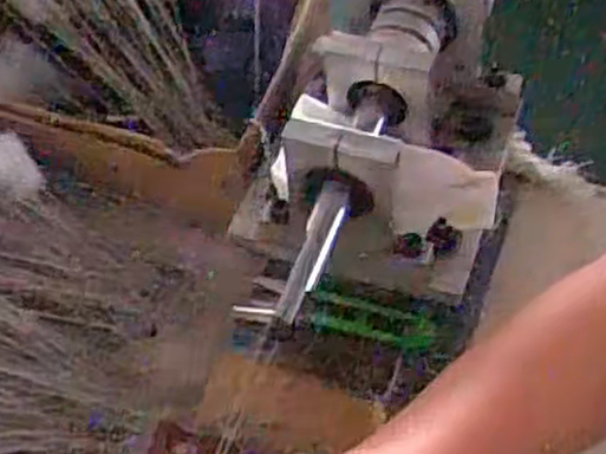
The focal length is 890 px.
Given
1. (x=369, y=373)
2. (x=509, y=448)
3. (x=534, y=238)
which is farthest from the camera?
(x=534, y=238)

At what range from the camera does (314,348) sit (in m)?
0.532

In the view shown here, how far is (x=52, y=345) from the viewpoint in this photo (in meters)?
0.546

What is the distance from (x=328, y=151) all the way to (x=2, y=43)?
324 mm

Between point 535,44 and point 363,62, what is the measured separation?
138mm

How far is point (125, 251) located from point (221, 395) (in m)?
0.136

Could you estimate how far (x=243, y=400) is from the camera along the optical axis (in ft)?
1.664

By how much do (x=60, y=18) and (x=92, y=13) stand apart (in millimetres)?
23

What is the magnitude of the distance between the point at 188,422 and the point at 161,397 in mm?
74

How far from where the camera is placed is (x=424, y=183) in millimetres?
528

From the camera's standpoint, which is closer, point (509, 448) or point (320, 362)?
point (509, 448)

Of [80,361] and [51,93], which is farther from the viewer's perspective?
[51,93]

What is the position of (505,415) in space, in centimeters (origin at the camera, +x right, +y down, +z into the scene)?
(8.6, 8.0, 38.3)

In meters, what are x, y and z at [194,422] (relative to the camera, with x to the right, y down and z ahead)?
(-0.060, 0.107, 0.495)

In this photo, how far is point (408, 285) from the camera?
0.531 m

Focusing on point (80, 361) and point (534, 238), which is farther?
point (534, 238)

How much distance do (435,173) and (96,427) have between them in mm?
251

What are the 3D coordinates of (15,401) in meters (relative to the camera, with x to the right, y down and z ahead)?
(-0.164, 0.099, 0.517)

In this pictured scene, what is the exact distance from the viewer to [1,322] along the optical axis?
53.4 centimetres

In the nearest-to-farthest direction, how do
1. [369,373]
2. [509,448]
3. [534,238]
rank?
[509,448]
[369,373]
[534,238]

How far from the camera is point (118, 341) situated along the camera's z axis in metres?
0.568

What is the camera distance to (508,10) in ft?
1.784

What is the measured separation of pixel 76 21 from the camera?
2.183 ft
